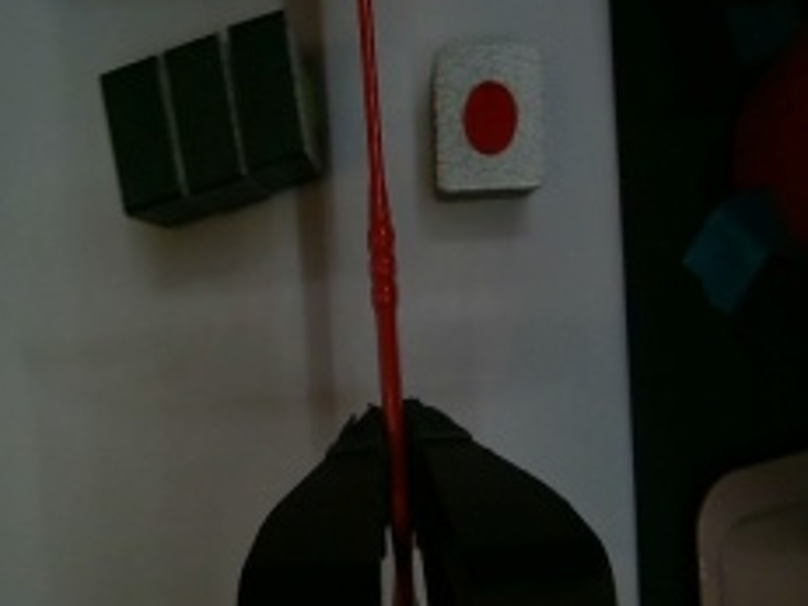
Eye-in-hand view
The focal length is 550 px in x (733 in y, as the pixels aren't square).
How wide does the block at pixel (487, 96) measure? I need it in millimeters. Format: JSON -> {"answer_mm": 34}
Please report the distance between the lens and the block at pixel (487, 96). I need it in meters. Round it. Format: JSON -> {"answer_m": 0.18}
